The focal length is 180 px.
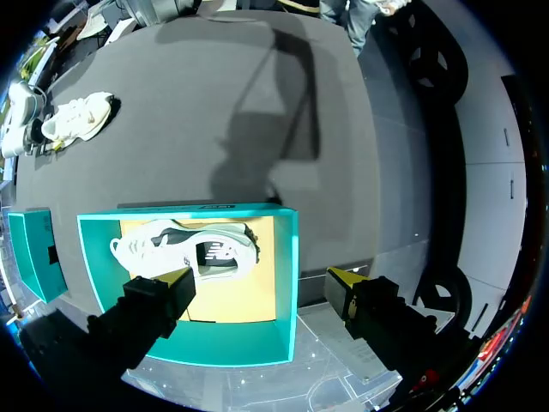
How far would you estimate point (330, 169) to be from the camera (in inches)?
15.11

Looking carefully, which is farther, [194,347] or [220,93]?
[220,93]

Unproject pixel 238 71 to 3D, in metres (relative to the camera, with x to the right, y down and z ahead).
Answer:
(-0.069, -0.312, 0.336)

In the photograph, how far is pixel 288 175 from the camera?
0.370 metres

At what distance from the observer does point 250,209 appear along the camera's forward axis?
9.07 inches

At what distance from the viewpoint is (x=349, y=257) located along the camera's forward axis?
0.408 metres

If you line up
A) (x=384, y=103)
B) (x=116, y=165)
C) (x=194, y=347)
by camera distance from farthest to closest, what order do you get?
1. (x=384, y=103)
2. (x=116, y=165)
3. (x=194, y=347)

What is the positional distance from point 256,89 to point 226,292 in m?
0.453

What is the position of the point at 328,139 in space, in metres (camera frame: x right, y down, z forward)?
(0.137, -0.150, 0.379)

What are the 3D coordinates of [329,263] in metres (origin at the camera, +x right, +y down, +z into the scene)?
(0.145, 0.137, 0.399)

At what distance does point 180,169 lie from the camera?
0.337 m

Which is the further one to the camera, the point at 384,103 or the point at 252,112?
the point at 384,103

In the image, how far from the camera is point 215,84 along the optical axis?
332 mm

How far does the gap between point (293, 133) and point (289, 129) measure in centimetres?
1.3

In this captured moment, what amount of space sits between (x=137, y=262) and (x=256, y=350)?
28.6 cm

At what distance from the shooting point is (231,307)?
36.2 cm

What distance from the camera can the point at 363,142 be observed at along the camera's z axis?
394 mm

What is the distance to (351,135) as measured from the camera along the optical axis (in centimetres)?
38.7

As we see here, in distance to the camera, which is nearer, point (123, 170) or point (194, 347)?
point (194, 347)

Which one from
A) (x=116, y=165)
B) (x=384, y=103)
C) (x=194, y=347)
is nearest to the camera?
(x=194, y=347)

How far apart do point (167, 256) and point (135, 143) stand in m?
0.269

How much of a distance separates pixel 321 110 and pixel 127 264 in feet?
1.752

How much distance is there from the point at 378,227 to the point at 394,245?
16.6 cm
